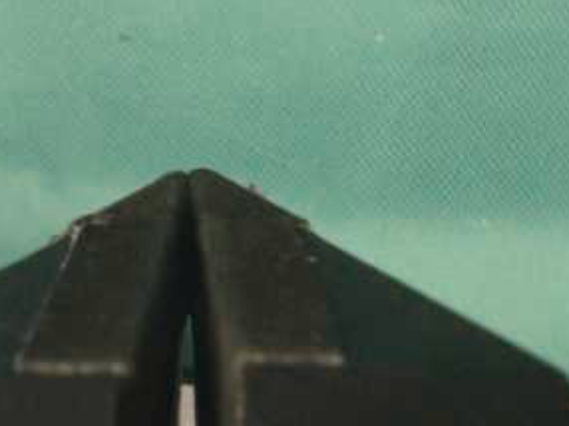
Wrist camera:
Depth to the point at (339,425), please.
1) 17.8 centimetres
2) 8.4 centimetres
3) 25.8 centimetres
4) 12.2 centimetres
2

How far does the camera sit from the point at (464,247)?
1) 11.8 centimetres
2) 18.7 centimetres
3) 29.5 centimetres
3

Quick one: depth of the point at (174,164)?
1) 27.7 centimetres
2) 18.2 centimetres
1

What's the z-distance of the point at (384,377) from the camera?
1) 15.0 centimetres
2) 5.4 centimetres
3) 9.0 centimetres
3

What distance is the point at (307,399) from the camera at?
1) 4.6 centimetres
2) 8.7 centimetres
2

